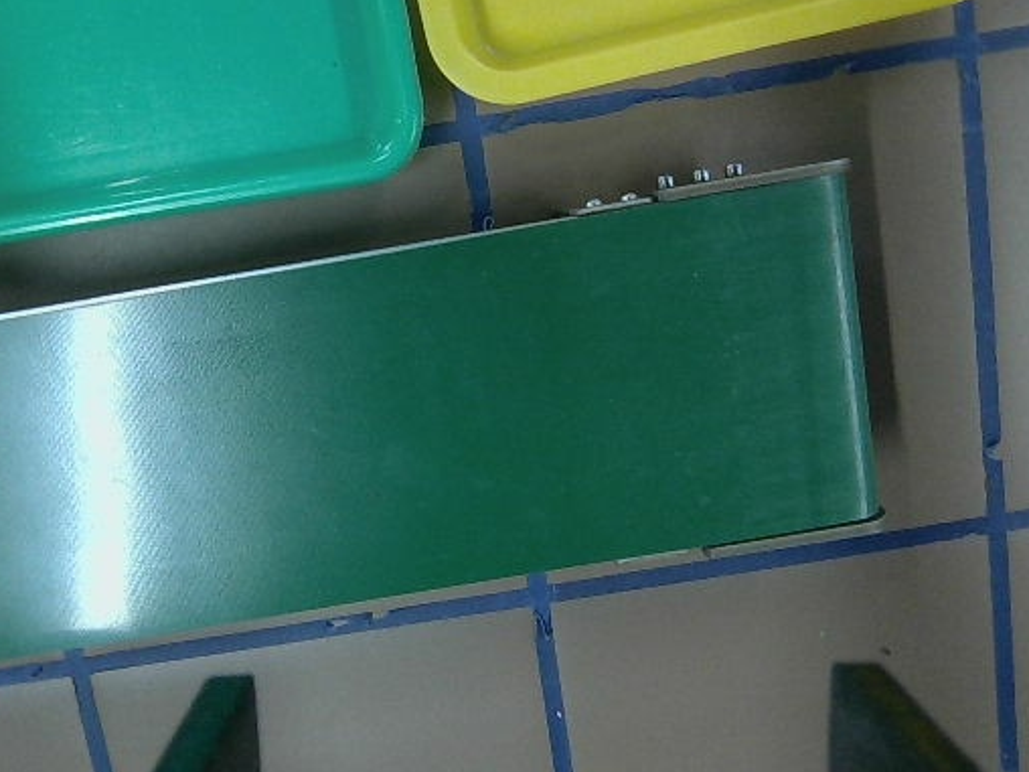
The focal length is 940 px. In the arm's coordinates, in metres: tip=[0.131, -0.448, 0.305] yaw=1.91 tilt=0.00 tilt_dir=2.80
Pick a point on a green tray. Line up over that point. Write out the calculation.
Green tray: at (92, 45)
Where the gripper would land: (497, 425)
Error right in the image ~ -0.183 m
Error up in the image ~ 0.172 m
Image right, in the arm's axes = (cos(yaw), sin(yaw)) = (cos(1.91), sin(1.91)) = (-0.333, 0.943)
Image up, in the arm's axes = (-sin(yaw), cos(yaw)) = (-0.943, -0.333)
Move = error right * image right + error up * image up = -0.183 * (-0.333, 0.943) + 0.172 * (-0.943, -0.333) = (-0.101, -0.230) m
Goal = tip + move = (0.131, -0.448) + (-0.101, -0.230) = (0.030, -0.678) m
Length of the move = sqrt((-0.101)**2 + (-0.230)**2) = 0.251 m
Lined up already (within 0.02 m)? 0.251 >= 0.02, so no
